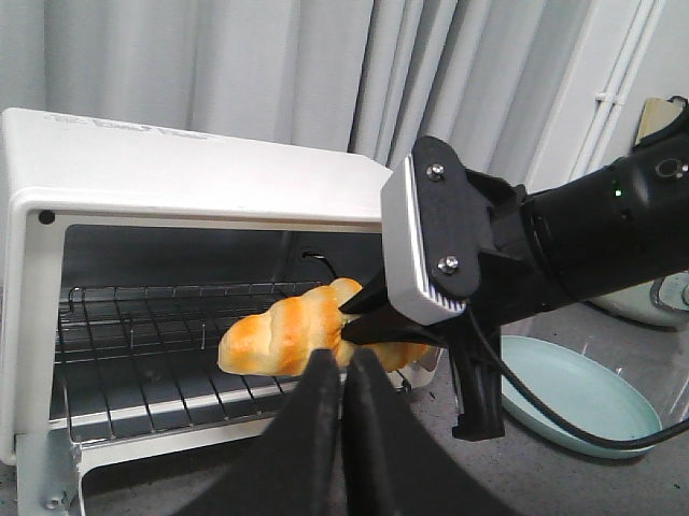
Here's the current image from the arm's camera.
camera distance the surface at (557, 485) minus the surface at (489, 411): 23.4 centimeters.
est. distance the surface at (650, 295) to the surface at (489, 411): 75.4 centimeters.
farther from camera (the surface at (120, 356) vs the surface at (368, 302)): The surface at (120, 356).
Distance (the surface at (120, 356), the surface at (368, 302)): 26.7 centimeters.
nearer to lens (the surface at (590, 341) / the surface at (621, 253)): The surface at (621, 253).
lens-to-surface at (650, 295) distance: 86.1 centimeters.
